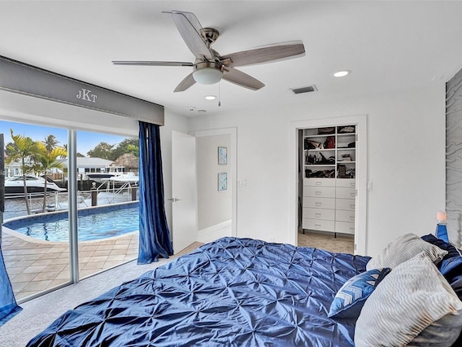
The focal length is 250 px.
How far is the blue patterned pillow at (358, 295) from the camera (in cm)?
131.6
